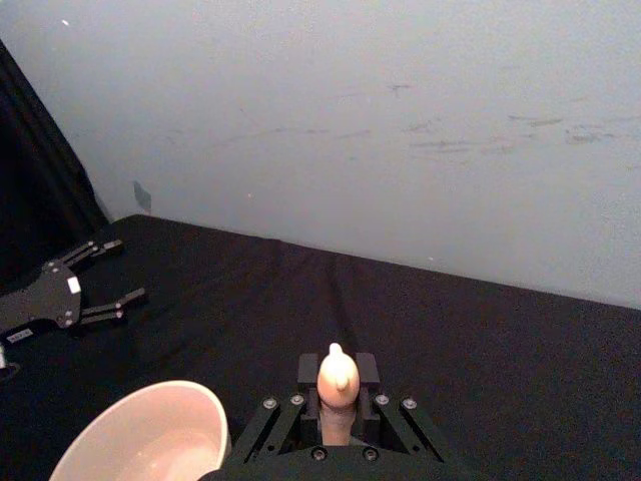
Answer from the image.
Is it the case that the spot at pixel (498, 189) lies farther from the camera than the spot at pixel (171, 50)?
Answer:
no
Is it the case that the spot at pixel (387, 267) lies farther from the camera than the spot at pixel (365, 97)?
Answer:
yes
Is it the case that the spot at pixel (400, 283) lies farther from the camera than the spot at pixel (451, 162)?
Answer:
yes
